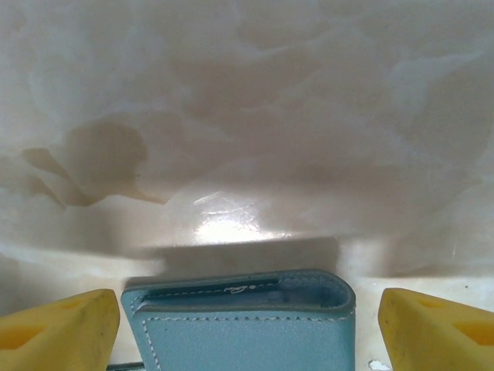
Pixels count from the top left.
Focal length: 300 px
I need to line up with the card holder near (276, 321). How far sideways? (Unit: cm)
Right by 0.8 cm.
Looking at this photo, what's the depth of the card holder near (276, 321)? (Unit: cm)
9.0 cm.
